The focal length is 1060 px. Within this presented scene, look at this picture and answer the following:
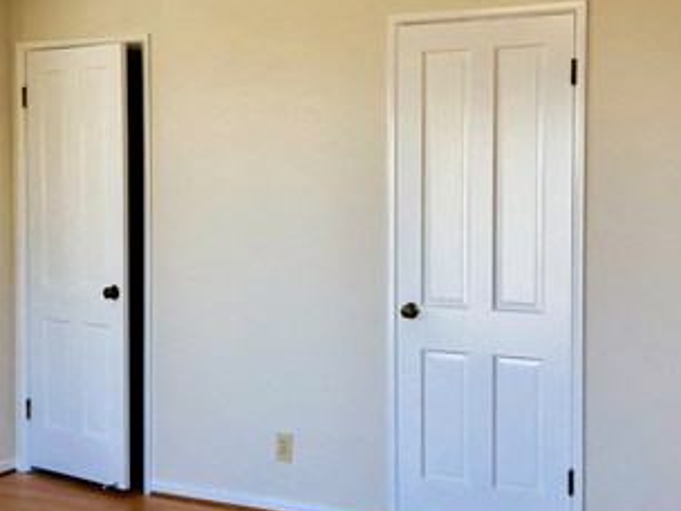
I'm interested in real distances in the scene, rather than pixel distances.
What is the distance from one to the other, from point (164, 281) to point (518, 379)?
5.34 ft

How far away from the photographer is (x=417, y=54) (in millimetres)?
3983

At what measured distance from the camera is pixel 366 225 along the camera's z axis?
416cm

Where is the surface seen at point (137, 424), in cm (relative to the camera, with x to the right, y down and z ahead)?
(-93, 77, 486)

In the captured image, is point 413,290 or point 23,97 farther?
point 23,97

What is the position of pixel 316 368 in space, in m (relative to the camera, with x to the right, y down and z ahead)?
(-0.10, 0.46, 4.31)

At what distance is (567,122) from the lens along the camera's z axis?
3732 millimetres

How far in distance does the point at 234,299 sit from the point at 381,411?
2.61 ft

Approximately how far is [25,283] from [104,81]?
1056mm

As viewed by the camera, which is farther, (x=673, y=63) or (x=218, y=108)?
(x=218, y=108)

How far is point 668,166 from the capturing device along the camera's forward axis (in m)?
3.59

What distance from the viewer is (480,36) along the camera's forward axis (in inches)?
152

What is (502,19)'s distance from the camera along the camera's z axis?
12.5 ft

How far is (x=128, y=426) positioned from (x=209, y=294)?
741 millimetres

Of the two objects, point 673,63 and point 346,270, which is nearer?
point 673,63

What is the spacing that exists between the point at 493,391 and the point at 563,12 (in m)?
1.40

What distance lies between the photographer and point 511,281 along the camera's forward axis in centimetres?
388

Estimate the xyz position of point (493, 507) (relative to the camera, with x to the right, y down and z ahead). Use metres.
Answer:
(0.57, 0.94, 3.99)

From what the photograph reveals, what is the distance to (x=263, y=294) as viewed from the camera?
14.4 feet

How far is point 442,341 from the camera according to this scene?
403 cm

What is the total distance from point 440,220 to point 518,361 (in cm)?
60
